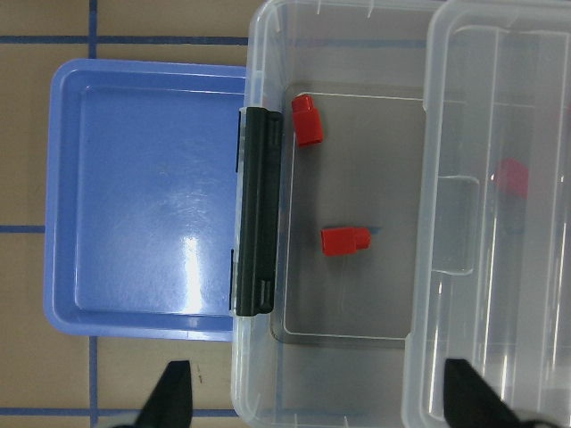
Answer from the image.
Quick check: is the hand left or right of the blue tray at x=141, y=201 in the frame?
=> right
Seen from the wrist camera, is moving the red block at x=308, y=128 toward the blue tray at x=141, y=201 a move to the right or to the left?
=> left
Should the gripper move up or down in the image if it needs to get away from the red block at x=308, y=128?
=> down
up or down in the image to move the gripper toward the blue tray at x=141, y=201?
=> up
